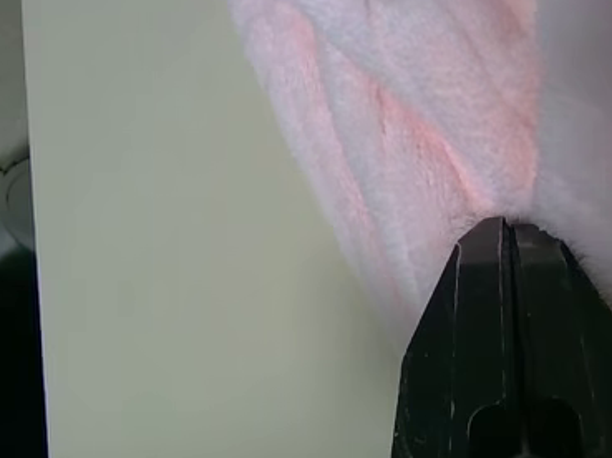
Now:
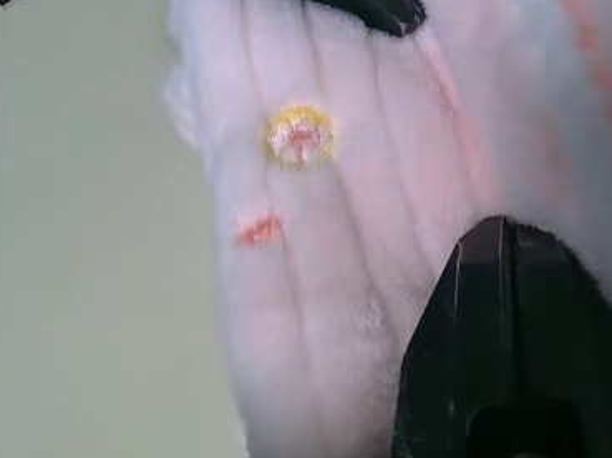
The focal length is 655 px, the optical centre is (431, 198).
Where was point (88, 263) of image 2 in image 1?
[150, 129]
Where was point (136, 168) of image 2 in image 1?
[183, 41]
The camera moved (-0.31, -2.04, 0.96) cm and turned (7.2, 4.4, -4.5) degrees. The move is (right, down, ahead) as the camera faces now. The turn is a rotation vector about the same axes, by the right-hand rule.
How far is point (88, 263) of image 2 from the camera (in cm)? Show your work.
In image 1: (150, 129)
Lens distortion: small
Corrected for the turn = (150, 129) rotated by (-7.2, -4.4, 4.5) degrees = (94, 186)
Shift in y = 186 - 263 = -77 px
Pixels from centre = 186 - 198 = -12 px
Depth = (focal length * move down - pixels from centre * move ahead) / shift = (655 * (-2.04) - (-12) * 0.96) / (-77) = (-1336.2 - (-11.52)) / (-77) = -1324.68 / (-77) = 17.2 cm
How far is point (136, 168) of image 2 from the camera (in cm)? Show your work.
In image 1: (183, 41)
Lens distortion: small
Corrected for the turn = (183, 41) rotated by (-7.2, -4.4, 4.5) degrees = (141, 101)
Shift in y = 101 - 168 = -67 px
Pixels from centre = 101 - 198 = -97 px
Depth = (focal length * move down - pixels from centre * move ahead) / shift = (655 * (-2.04) - (-97) * 0.96) / (-67) = (-1336.2 - (-93.12)) / (-67) = -1243.08 / (-67) = 18.6 cm
